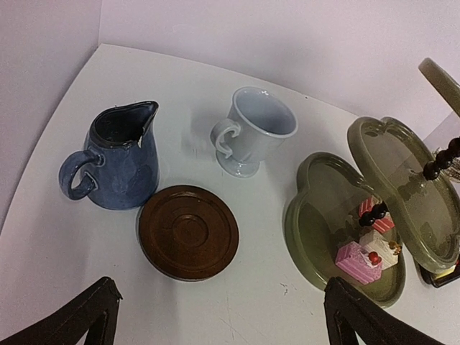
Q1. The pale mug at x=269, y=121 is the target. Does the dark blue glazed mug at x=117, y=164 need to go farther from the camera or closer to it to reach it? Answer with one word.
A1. Farther

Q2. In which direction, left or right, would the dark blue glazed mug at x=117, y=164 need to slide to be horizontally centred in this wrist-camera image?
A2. Right

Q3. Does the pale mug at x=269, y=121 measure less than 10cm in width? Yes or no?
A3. Yes

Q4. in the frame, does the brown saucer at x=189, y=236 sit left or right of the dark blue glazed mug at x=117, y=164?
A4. Right

